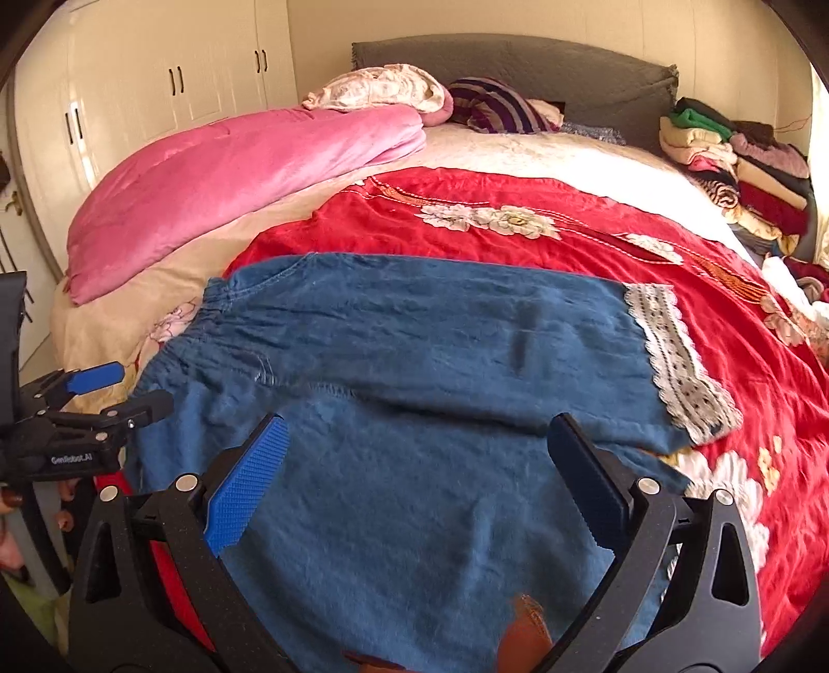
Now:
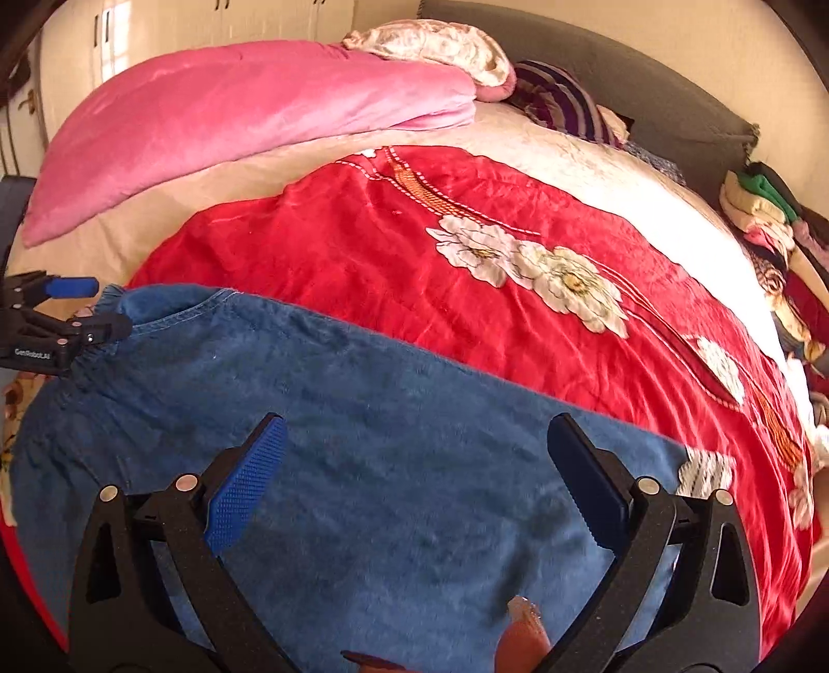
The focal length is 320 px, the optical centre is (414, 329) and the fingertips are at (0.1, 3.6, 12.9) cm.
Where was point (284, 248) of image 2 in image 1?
[333, 237]
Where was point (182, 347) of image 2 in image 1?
[282, 292]
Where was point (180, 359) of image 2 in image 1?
[281, 300]
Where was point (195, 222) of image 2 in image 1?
[261, 237]
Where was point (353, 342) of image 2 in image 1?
[392, 261]
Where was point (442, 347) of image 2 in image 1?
[439, 255]
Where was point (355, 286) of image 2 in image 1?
[383, 243]
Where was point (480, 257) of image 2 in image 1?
[451, 220]
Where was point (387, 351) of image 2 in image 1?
[411, 260]
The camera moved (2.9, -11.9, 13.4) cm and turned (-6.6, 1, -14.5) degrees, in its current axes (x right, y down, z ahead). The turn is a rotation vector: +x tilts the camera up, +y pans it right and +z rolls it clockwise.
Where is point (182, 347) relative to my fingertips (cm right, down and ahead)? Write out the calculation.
In image 1: (282, 292)
Lens distortion: too large to triangulate
Depth ≈ 15.6 cm
Right of the camera ≈ -14.0 cm
Down from the camera ≈ 1.0 cm
Offset = (right, down, depth) − fingertips = (-14.0, 1.0, 15.6) − (0.1, 3.6, 12.9) = (-14.1, -2.6, 2.7) cm
If I closed now, would that point be between the fingertips? no
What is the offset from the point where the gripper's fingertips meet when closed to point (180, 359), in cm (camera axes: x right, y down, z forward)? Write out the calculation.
In image 1: (281, 300)
Lens distortion: too large to triangulate
Depth ≈ 15.1 cm
Right of the camera ≈ -13.8 cm
Down from the camera ≈ 1.7 cm
Offset = (right, down, depth) − fingertips = (-13.8, 1.7, 15.1) − (0.1, 3.6, 12.9) = (-13.9, -1.9, 2.2) cm
If I closed now, would that point be between the fingertips? no
